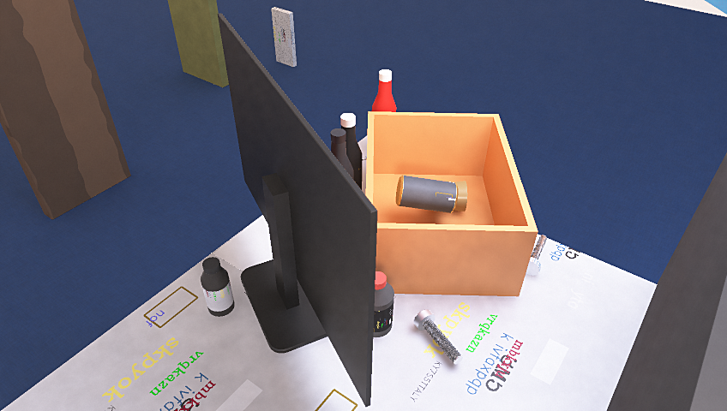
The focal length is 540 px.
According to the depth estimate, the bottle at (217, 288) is 95.2 centimeters from the camera.
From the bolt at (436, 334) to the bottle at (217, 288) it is 39.4 centimeters.
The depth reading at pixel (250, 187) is 114.1 centimeters.
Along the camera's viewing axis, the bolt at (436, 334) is 94.3 centimeters out.
